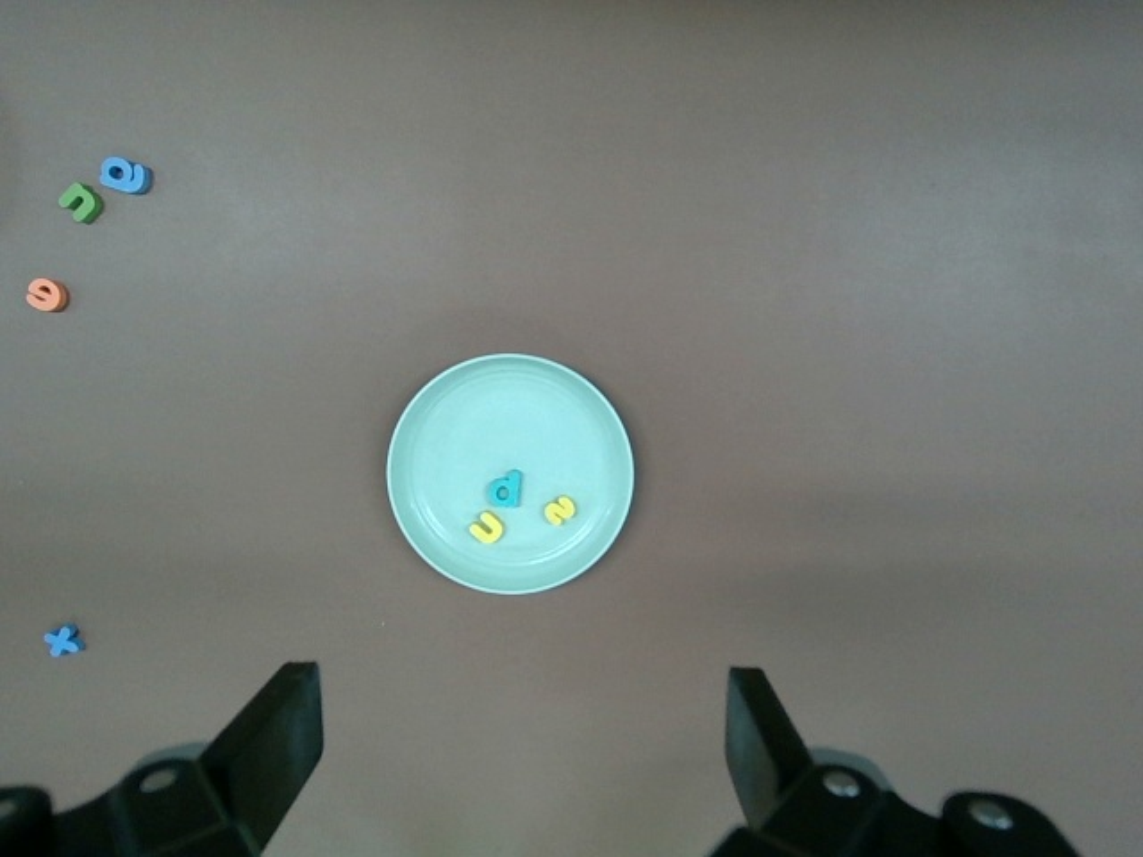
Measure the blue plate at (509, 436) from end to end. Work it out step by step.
Physical span ≈ 19.8 cm
Opposite edges: (388, 474), (633, 474)
Span in the image = 633 - 388 = 245 px
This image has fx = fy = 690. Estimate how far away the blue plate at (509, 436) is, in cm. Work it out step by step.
Depth = focal length · physical span / span in the image = 690 · 19.8 / 245 = 55.8 cm
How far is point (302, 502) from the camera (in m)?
0.585
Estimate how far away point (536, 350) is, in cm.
56.5
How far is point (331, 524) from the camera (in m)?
0.588
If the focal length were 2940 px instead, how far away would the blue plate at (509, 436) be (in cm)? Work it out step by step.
Depth = focal length · physical span / span in the image = 2940 · 19.8 / 245 = 237.6 cm
